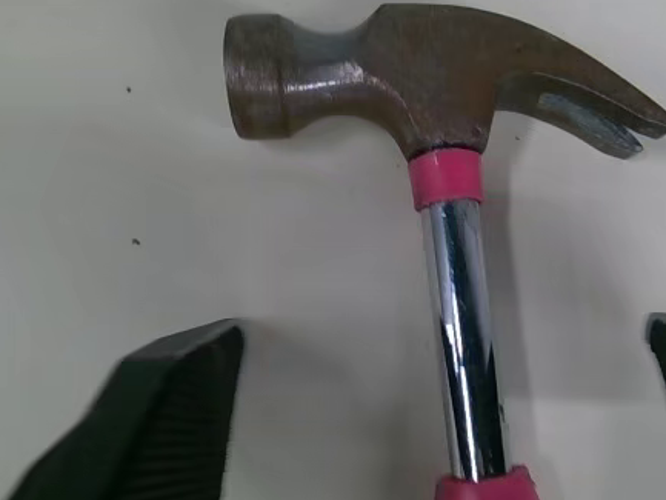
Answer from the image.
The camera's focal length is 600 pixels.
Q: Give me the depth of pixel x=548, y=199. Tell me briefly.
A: Pixel x=548, y=199 is at a depth of 10 cm.
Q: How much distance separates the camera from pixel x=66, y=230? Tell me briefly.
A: The camera's distance to pixel x=66, y=230 comes out to 10 cm.
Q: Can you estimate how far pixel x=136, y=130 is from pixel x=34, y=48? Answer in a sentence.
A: The actual distance between pixel x=34, y=48 and pixel x=136, y=130 is close to 2 cm.
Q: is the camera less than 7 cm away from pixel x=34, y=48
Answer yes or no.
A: No.
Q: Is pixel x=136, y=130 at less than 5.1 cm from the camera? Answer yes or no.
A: No.
